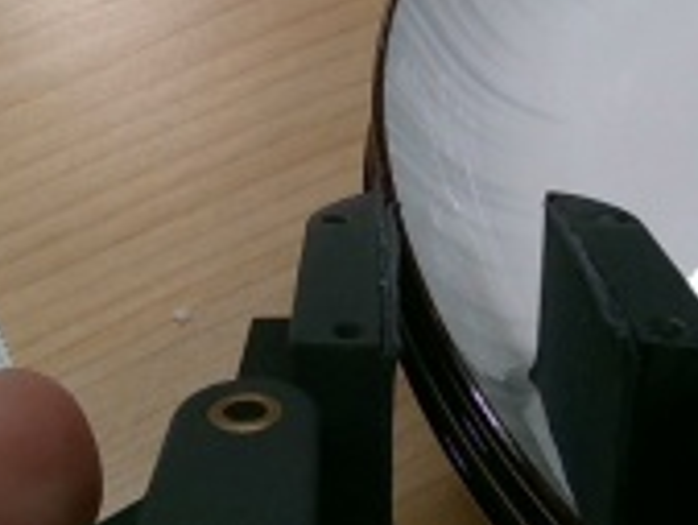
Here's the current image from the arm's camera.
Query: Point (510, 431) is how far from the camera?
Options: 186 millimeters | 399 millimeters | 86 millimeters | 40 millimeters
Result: 86 millimeters
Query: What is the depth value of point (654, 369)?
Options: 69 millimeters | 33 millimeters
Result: 69 millimeters
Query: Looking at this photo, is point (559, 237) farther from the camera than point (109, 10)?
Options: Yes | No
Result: No
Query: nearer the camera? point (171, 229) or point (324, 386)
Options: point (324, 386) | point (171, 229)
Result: point (324, 386)
